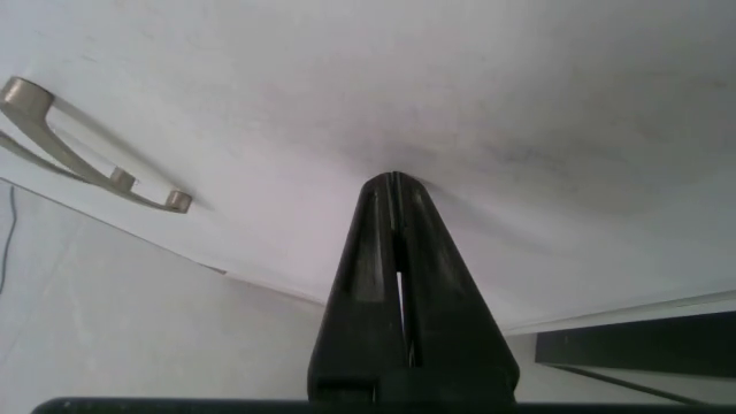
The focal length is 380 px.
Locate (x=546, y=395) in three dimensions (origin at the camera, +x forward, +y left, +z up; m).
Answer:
(0.772, -0.375, -0.388)

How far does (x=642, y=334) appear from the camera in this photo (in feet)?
1.473

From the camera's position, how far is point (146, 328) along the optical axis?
2.962 ft

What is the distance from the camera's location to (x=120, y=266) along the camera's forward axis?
93.4 cm

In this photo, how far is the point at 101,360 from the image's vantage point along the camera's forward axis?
0.888 meters

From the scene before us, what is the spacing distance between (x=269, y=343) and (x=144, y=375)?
299mm

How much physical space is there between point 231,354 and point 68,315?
42.1 cm

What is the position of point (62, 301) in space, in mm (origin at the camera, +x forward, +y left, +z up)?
(919, 744, -232)

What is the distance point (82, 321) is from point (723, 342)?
1.173 m

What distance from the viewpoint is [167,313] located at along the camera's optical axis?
35.81 inches

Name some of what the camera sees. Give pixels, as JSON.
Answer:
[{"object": "handles", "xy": [50, 139]}]

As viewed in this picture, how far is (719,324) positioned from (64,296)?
3.991 ft

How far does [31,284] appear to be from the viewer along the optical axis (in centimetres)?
92.8

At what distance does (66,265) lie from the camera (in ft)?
3.063

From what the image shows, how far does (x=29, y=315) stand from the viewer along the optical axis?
36.08 inches
